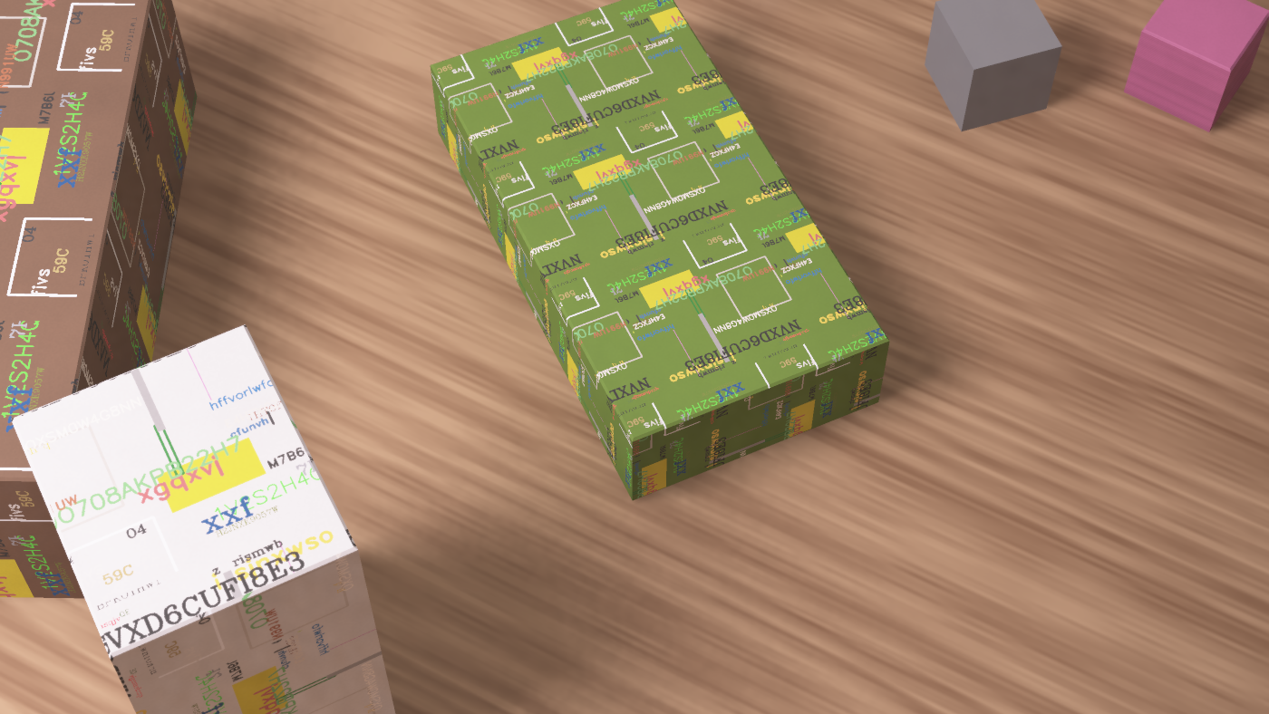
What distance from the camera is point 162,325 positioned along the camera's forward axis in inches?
28.14

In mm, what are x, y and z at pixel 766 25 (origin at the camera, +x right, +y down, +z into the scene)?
(50, -124, 790)

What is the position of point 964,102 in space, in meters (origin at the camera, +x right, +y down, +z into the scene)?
(0.118, -0.091, 0.751)

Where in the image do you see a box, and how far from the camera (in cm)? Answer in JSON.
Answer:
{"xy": [656, 241], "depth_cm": 68.7}

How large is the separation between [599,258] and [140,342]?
0.503ft

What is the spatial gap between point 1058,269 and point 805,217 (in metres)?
0.098

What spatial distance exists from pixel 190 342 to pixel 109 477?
18.7cm

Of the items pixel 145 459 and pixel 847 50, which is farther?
pixel 847 50

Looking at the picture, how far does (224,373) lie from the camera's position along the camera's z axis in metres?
0.545

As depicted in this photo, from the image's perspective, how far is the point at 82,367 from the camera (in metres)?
0.619

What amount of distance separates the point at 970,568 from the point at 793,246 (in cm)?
11.8

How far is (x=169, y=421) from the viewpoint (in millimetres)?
537

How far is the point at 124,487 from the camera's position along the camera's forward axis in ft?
1.726

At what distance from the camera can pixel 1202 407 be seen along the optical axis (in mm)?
697

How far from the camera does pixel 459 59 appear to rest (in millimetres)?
731

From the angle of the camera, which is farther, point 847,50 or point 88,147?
point 847,50

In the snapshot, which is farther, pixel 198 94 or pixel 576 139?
pixel 198 94

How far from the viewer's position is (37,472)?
52.8 cm
